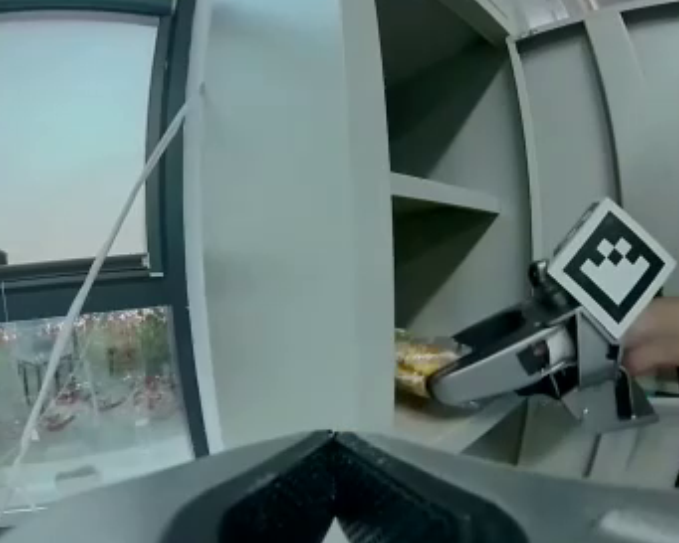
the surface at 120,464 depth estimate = 80.9 centimetres
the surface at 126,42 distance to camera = 63.1 centimetres
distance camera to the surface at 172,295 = 68.4 centimetres
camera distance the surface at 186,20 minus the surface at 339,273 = 50.8 centimetres
